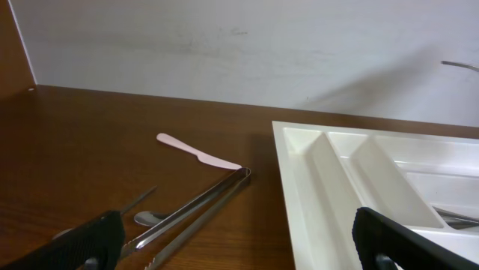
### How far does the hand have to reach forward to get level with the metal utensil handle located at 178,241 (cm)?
About 11.9 centimetres.

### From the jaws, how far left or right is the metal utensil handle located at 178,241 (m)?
Looks like 0.069 metres left.

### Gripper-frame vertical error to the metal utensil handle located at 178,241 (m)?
Move 0.151 metres down.

